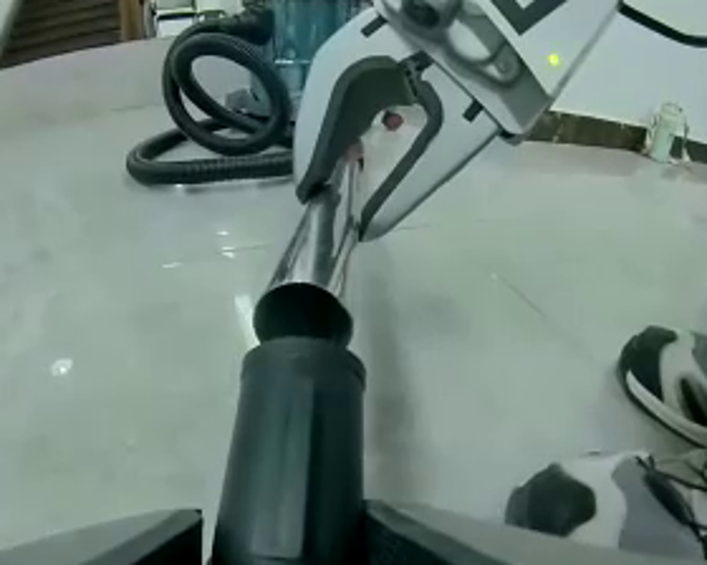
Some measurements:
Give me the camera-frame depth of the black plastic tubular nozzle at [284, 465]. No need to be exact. approximately 4 inches
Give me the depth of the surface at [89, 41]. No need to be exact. approximately 105 inches
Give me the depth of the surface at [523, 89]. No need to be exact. approximately 7 inches
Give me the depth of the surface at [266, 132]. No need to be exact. approximately 27 inches
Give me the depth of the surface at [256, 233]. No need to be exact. approximately 17 inches
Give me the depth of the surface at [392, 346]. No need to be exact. approximately 12 inches
